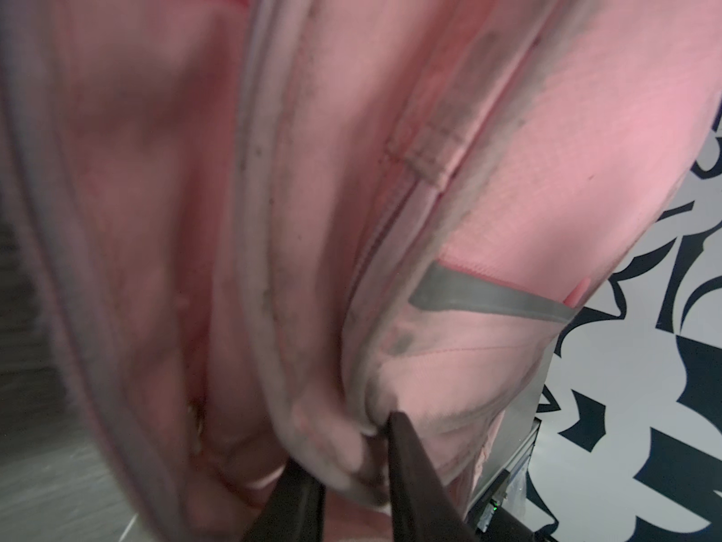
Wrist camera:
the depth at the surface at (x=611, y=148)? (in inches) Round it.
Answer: 3 in.
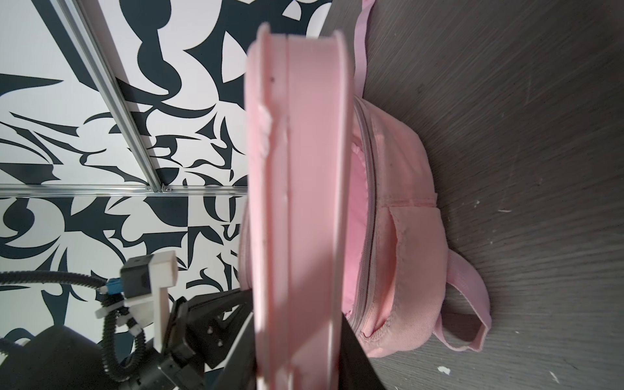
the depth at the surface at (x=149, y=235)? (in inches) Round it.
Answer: 33 in.
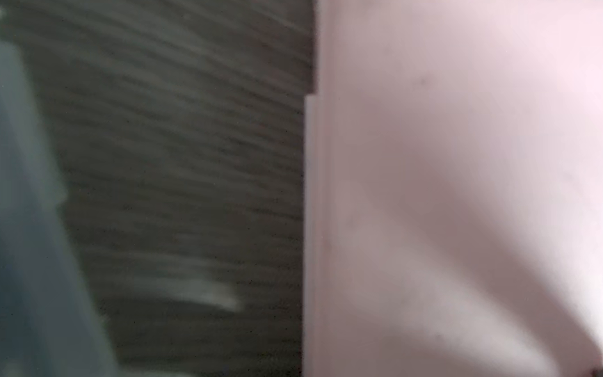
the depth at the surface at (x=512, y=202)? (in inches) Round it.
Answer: 3 in.
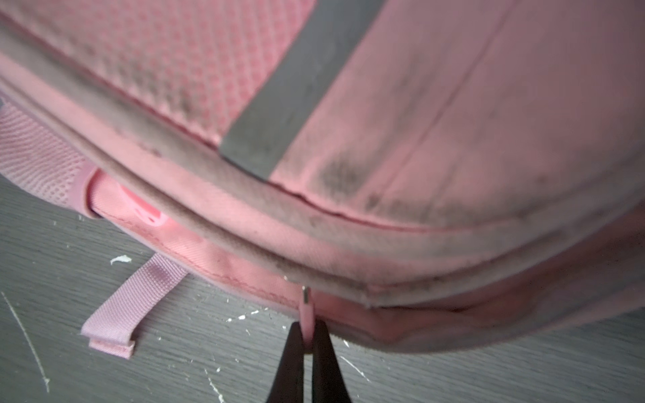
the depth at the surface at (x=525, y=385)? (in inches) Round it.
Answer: 4 in.
